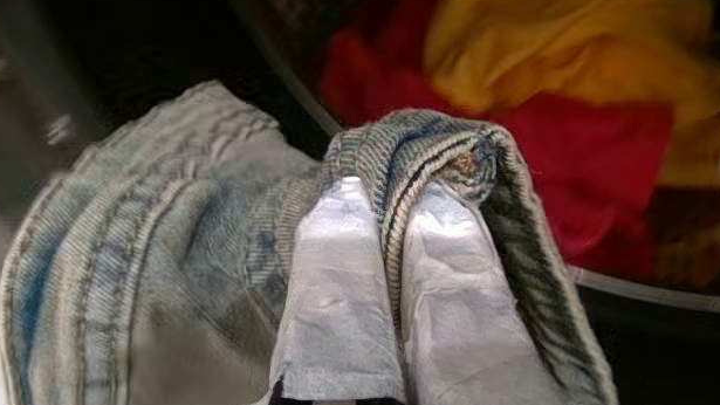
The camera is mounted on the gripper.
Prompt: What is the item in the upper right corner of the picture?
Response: It is a piece of yellow-orange fabric.

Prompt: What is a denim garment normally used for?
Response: Being worn as clothing.

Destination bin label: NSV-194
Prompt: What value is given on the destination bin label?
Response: NSV-194

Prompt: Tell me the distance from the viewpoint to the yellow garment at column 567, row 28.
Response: 0.420 m

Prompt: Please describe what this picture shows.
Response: A gripper with two whitish fingers holds a piece of faded blue denim in front of a dark, rounded opening containing red and yellow fabric.

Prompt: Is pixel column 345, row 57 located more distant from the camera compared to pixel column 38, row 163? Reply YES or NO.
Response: YES

